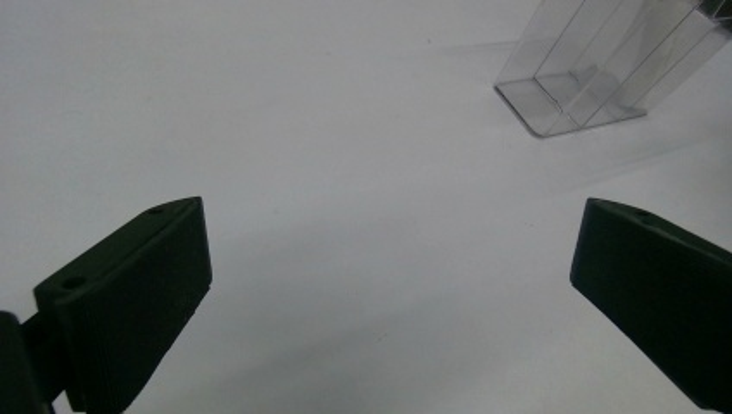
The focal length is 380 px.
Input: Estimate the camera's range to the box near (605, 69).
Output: 0.223 m
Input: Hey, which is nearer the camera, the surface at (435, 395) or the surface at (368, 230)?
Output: The surface at (435, 395)
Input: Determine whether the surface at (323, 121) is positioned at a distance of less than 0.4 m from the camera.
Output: Yes
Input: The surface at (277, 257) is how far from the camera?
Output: 0.172 m
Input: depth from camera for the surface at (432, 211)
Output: 0.206 m
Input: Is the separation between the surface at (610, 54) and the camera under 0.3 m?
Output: Yes
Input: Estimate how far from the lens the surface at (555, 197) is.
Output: 0.232 m
